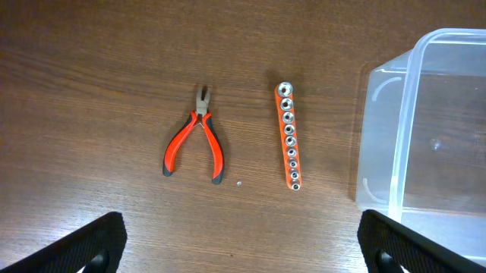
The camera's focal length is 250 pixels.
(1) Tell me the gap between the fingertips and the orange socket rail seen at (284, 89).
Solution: Distance is 198 mm.
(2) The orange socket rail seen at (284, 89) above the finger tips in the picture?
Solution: Yes.
